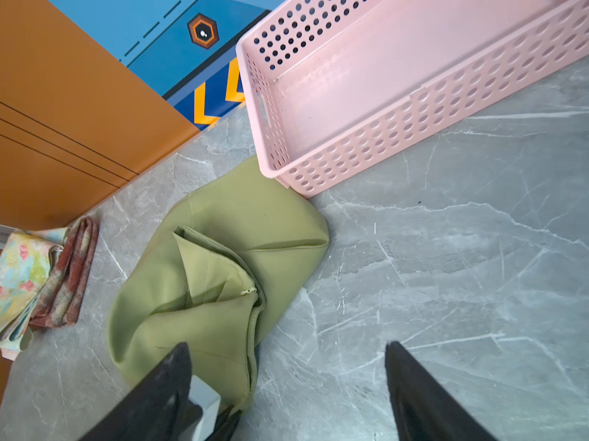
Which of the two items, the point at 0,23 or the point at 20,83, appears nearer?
the point at 0,23

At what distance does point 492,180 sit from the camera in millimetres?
236

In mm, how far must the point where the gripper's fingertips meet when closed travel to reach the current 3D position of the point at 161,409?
42

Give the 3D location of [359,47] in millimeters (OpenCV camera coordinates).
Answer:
(94, -234, 355)

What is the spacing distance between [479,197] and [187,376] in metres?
0.27

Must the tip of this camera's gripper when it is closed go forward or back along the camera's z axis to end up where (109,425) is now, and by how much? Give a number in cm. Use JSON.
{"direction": "back", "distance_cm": 3.6}

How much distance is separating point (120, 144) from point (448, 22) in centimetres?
59.5

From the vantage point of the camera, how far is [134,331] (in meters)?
0.33

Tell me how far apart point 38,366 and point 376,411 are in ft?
2.16

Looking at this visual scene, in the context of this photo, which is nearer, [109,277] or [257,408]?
[257,408]

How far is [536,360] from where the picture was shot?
0.622ft

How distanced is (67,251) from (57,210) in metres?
0.21

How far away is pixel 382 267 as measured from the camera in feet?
0.84

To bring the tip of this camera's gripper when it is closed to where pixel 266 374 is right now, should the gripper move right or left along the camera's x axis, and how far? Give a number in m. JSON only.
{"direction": "left", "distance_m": 0.028}

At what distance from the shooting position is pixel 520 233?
21.5 cm

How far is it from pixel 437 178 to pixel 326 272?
14.9 centimetres

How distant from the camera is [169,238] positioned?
37.3 cm

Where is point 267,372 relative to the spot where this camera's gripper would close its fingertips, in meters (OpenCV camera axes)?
(-0.027, 0.109, 0.182)

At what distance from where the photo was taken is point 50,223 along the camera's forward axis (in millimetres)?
662

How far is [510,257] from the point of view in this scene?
0.700 feet

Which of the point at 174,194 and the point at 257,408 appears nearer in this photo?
the point at 257,408

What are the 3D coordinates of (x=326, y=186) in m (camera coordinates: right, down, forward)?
(0.038, -0.039, 0.303)

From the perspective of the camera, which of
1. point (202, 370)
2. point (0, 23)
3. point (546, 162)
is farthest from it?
point (0, 23)

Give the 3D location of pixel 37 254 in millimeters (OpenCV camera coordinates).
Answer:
(-540, 68, 507)

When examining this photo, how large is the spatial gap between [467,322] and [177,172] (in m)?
0.49

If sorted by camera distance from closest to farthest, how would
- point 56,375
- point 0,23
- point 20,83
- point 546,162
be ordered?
point 546,162 < point 0,23 < point 20,83 < point 56,375

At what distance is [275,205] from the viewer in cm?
31.8
